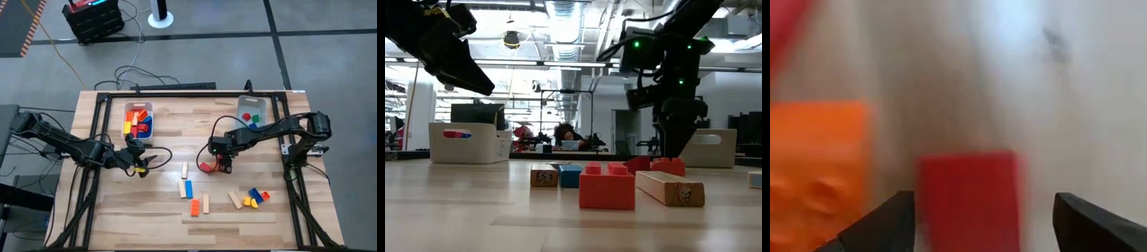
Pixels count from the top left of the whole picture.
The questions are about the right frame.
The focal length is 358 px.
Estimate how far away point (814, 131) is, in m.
0.10
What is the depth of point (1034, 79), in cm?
11.4
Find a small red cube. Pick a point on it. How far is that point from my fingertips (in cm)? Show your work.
Where the fingertips would meet: pixel (989, 207), depth ≈ 10.9 cm
Small red cube: pixel (969, 214), depth ≈ 10.6 cm
Ahead = object depth − fingertip depth = 10.6 − 10.9 = -0.3 cm
Right of the fingertips ≈ -0.6 cm
Down from the fingertips ≈ 0.2 cm
Distance = √(ahead² + right² + down²) = √((-0.3)² + (-0.6)² + 0.2²) = 0.7 cm
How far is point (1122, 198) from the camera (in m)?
0.12
